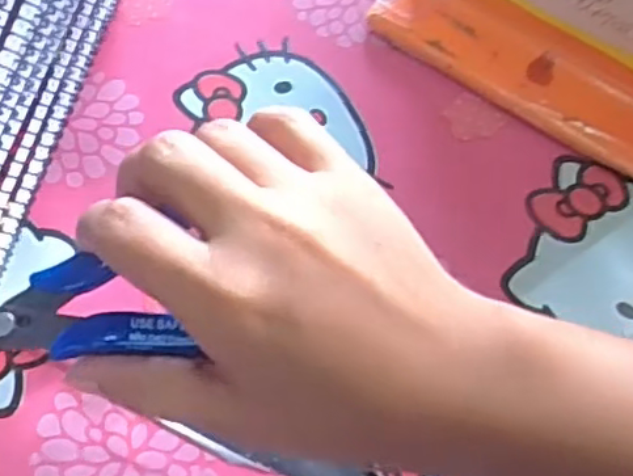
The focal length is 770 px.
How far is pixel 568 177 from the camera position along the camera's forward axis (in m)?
0.336

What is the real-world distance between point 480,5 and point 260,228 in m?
0.204

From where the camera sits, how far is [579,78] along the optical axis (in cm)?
34.1

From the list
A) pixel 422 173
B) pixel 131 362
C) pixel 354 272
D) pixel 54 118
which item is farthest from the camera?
pixel 422 173

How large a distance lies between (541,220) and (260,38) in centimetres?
14.9

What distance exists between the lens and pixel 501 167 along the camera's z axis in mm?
335

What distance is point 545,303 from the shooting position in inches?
12.42

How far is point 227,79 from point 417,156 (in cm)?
9.2

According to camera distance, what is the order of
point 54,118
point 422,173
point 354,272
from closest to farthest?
point 354,272, point 54,118, point 422,173

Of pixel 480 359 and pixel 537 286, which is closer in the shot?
pixel 480 359

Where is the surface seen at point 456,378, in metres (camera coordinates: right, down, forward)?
(0.037, 0.037, 0.214)

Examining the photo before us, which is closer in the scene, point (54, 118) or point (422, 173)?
point (54, 118)

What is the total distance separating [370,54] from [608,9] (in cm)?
10.2

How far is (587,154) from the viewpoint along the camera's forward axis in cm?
33.8

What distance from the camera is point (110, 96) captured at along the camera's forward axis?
0.338 m

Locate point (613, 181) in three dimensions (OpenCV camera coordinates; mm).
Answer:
(125, -25, 336)

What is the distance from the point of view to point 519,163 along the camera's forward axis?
33.5 centimetres

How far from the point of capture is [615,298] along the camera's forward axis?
12.42 inches

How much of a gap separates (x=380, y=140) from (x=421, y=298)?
14.0cm

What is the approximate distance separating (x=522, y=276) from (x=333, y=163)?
0.121m

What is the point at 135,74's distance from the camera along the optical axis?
0.344 meters

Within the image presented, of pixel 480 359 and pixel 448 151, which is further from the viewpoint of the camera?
pixel 448 151

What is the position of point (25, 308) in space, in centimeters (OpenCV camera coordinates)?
(-9.4, 2.2, 24.5)
